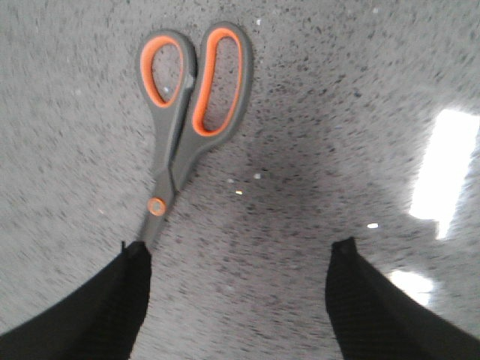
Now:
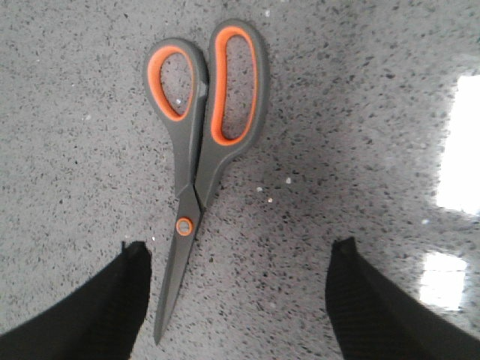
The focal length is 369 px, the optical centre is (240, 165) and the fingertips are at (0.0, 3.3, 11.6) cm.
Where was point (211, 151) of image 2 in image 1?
[190, 139]
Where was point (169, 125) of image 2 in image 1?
[154, 110]
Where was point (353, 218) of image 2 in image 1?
[310, 216]
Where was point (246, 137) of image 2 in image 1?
[223, 131]
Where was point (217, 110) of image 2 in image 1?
[201, 102]
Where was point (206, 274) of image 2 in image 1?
[172, 253]
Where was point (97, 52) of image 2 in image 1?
[96, 31]
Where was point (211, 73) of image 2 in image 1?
[199, 67]
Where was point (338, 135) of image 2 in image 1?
[306, 140]
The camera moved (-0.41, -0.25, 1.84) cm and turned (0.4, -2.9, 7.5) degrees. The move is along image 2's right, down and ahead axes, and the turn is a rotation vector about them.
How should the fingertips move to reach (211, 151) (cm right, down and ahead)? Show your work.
Same point in image 1: (190, 139)
Lens distortion: small
Without the rotation = (190, 139) rotated by (-0.4, 2.9, -7.5) degrees = (206, 147)
Shift in x = 206 - 211 = -5 px, too small to triangulate
Depth ≈ 21.0 cm
Right of the camera = (x - centre x) * depth / focal length = (211 - 240) * 21.0 / 369 = -1.7 cm
Down from the camera = (y - centre y) * depth / focal length = (151 - 165) * 21.0 / 369 = -0.8 cm
From the fingertips = (right, down, depth) - fingertips = (-1.7, -0.8, 21.0) - (0.0, 3.3, 11.6) = (-1.7, -4.1, 9.4) cm
Between the fingers? no
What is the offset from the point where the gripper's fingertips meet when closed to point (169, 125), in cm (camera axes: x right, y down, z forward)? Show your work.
Same point in image 1: (154, 110)
Lens distortion: small
Without the rotation = (154, 110) rotated by (-0.4, 2.9, -7.5) degrees = (167, 124)
Shift in x = 167 - 169 = -2 px, too small to triangulate
Depth ≈ 22.1 cm
Right of the camera = (x - centre x) * depth / focal length = (169 - 240) * 22.1 / 369 = -4.3 cm
Down from the camera = (y - centre y) * depth / focal length = (125 - 165) * 22.1 / 369 = -2.4 cm
From the fingertips = (right, down, depth) - fingertips = (-4.3, -2.4, 22.1) - (0.0, 3.3, 11.6) = (-4.3, -5.7, 10.5) cm
Between the fingers? no
